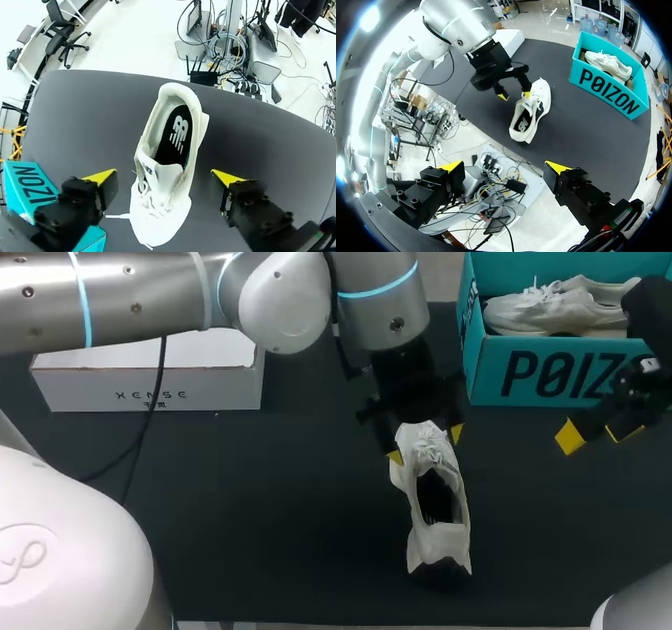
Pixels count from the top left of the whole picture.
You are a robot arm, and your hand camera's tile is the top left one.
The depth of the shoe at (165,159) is 22.9 centimetres.
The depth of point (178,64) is 106.1 centimetres.
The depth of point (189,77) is 100.8 centimetres.
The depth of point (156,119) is 21.6 centimetres.
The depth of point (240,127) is 25.3 centimetres.
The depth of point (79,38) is 156.7 centimetres.
